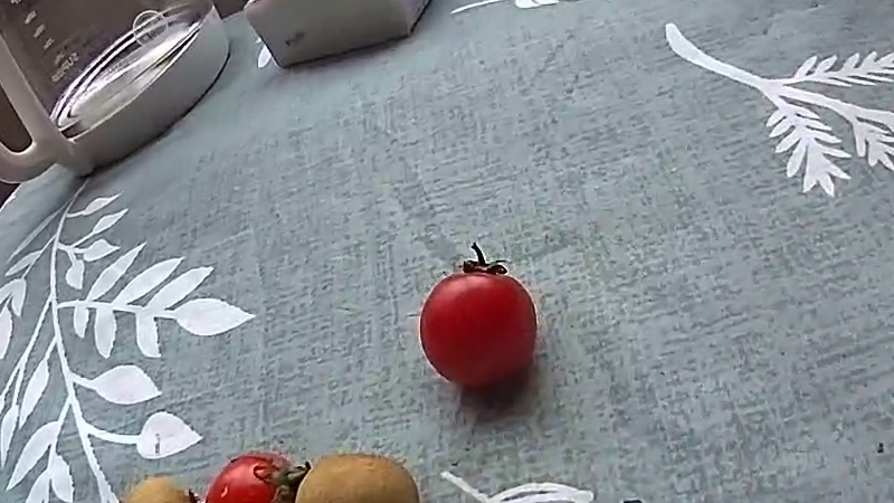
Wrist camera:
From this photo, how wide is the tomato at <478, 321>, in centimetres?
3.0cm
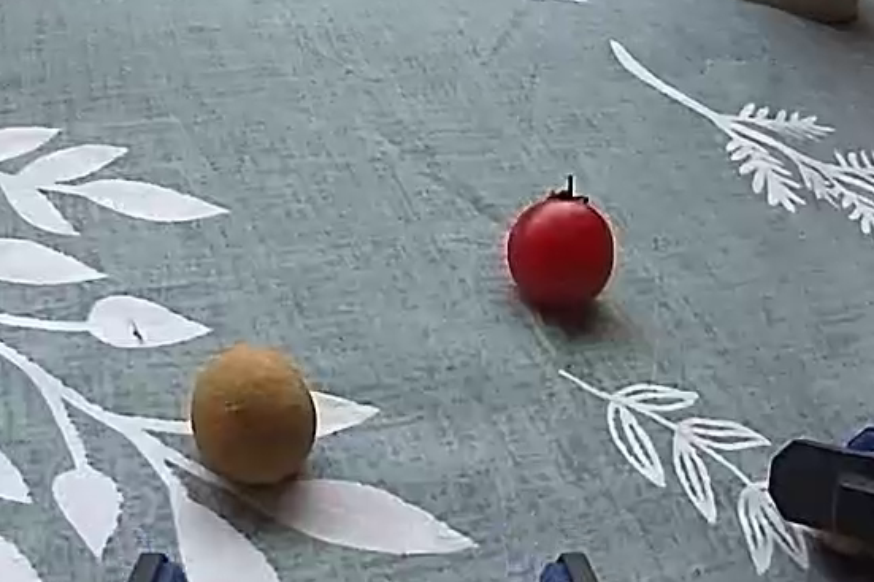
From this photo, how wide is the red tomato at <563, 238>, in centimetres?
2.9cm
